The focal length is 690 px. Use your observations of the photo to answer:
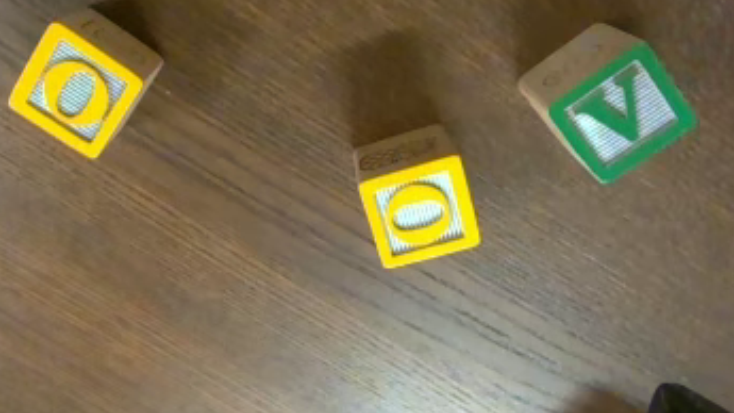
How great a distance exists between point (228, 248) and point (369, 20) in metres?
0.092

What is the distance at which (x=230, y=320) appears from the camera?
0.836 ft

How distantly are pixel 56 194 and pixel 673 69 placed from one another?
0.205m

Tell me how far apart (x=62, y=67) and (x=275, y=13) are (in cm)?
6.6

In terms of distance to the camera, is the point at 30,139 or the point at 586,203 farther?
the point at 586,203

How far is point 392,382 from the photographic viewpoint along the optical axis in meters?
0.270

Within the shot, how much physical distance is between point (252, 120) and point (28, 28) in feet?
0.255

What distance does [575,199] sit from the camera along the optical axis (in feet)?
0.799

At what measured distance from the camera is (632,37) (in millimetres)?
222

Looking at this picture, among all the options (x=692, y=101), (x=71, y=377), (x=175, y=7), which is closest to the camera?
(x=175, y=7)

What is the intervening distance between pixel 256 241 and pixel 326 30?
0.077 meters

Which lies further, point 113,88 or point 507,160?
point 507,160

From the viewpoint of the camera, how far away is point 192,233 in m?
0.239

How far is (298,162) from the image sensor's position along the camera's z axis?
232mm

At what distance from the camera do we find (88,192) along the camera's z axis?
23.1cm

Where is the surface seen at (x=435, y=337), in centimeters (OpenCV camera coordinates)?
(2.4, 4.8, 26.3)

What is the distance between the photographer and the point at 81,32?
18.4 cm

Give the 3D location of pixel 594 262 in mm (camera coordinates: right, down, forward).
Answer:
(77, 19, 254)

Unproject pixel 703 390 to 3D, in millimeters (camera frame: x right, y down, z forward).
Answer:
(123, 68, 279)

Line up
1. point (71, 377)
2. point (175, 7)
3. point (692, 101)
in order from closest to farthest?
point (175, 7)
point (692, 101)
point (71, 377)

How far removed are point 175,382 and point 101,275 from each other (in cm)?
5.4

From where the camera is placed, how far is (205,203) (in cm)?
23.5
